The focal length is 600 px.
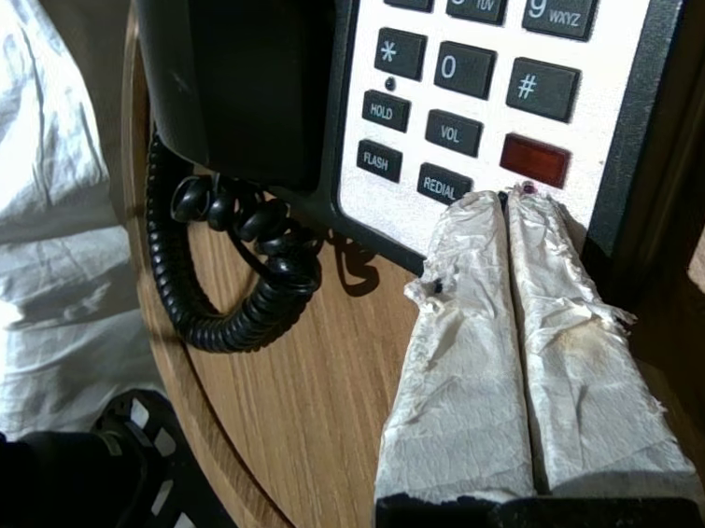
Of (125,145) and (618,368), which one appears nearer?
(618,368)

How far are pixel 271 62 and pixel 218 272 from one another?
14.0 centimetres

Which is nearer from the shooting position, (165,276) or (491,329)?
(491,329)

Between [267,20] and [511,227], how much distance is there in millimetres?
80

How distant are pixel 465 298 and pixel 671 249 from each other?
65mm

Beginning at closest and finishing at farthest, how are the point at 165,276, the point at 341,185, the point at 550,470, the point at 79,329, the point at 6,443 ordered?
the point at 550,470 < the point at 341,185 < the point at 165,276 < the point at 6,443 < the point at 79,329

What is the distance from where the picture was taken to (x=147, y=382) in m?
0.66

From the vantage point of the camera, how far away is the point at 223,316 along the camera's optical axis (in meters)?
0.26

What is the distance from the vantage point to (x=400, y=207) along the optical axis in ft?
0.48

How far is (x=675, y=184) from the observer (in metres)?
0.11

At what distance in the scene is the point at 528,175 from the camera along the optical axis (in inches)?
4.54

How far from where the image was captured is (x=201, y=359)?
0.942 feet

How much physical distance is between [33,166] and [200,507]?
28.5cm

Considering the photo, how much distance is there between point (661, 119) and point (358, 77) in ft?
0.25

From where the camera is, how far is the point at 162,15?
0.15m

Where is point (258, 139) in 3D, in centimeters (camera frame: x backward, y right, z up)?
(-15.9, -2.3, 3.2)

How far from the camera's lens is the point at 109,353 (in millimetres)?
621

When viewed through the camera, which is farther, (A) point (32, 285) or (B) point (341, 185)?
(A) point (32, 285)

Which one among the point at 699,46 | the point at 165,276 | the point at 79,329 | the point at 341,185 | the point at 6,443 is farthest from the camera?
the point at 79,329

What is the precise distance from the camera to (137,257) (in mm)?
316

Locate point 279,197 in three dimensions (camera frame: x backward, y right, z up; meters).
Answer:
(-0.185, -0.021, 0.020)

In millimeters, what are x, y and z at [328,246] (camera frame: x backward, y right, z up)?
(-216, -8, 6)

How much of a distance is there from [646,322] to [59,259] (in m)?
0.50
